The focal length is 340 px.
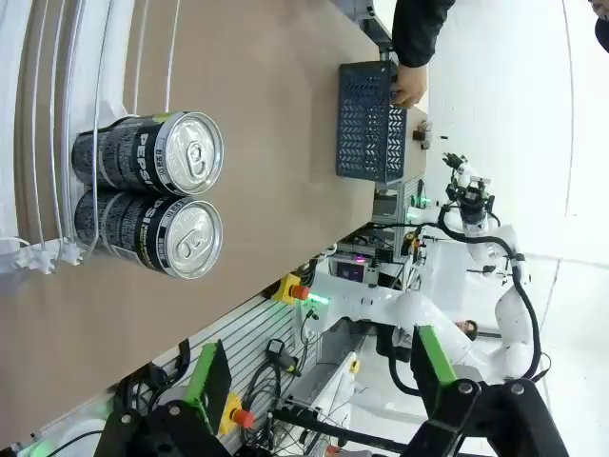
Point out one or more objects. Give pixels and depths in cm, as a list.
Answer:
- rails [57, 77]: 21.7 cm

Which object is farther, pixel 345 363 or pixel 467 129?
pixel 467 129

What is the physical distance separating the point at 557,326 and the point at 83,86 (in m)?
5.168

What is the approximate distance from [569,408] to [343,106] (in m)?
4.114

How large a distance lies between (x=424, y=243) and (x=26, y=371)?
309.7cm

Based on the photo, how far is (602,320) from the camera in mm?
3399

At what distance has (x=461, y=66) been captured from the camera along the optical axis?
381.6 cm

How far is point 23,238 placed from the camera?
219 mm

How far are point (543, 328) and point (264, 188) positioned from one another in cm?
482.7

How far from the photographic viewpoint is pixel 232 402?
70.6 cm

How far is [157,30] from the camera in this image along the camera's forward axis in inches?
11.91

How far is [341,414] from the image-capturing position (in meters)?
1.193

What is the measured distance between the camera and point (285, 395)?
1066 mm

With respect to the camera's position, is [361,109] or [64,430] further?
[361,109]

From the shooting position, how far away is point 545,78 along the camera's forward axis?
3.313 m

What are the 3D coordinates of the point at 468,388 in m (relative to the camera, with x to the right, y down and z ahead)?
(0.050, 0.045, 0.095)

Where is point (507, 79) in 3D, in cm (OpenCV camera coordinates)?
(252.0, -214.9, 356.6)
